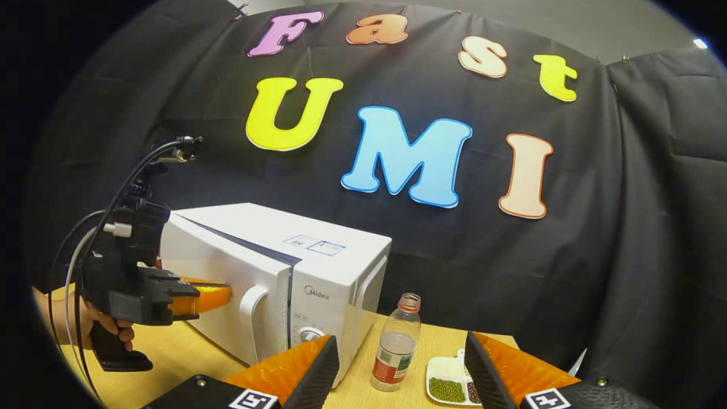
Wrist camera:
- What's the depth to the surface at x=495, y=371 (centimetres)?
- 8.1 centimetres
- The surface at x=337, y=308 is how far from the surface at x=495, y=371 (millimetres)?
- 246 millimetres
